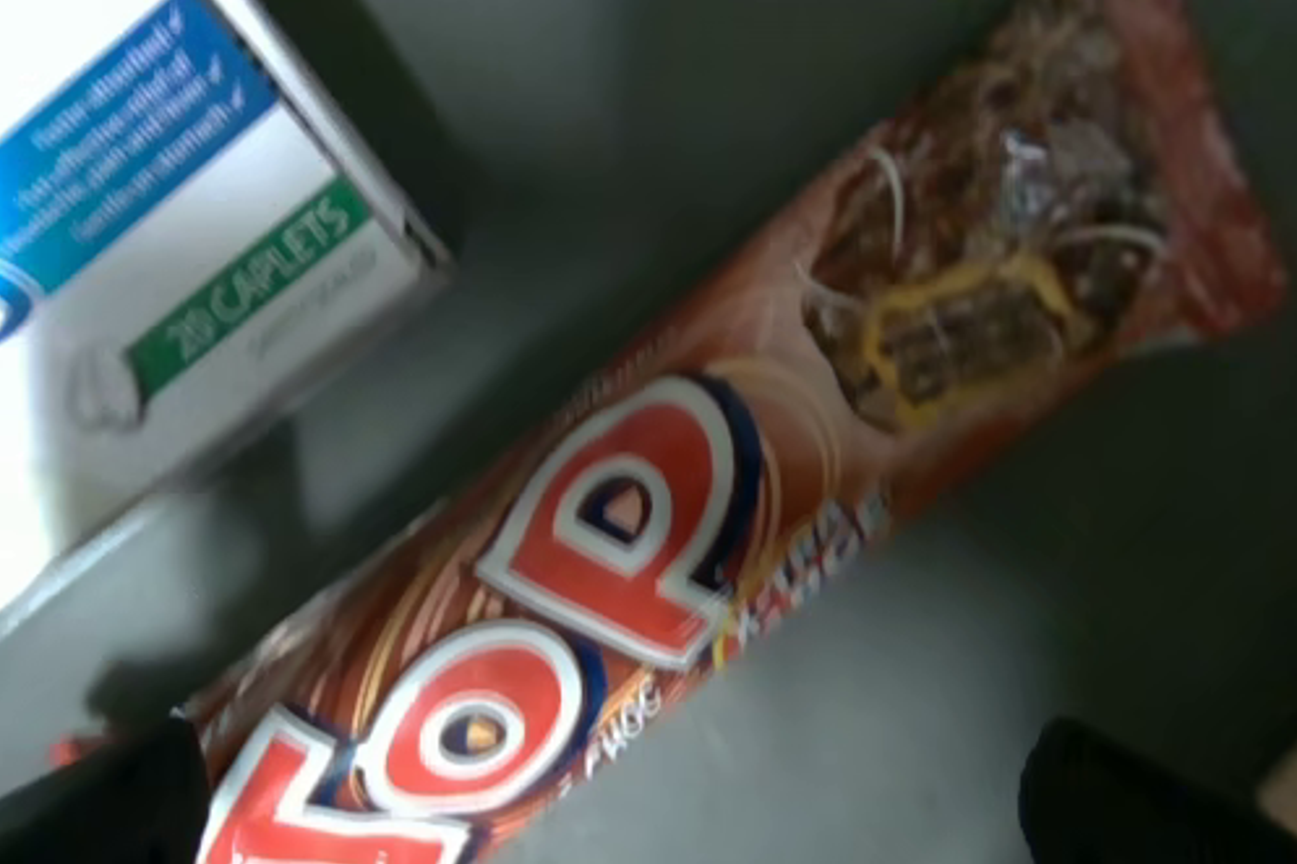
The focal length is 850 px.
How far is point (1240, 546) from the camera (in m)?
0.122
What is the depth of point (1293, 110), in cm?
11.1
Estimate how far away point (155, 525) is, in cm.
11.9
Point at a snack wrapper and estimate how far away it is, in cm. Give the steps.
Position in the image: (1029, 236)
Opposite edges: (212, 807), (1211, 109)
Apparent size = √((1211 − 212)² + (807 − 109)²) = 1219 px
Actual size ≈ 14.9 cm
Distance = focal length × actual size ÷ apparent size = 850 × 14.9 ÷ 1219 = 10.4 cm
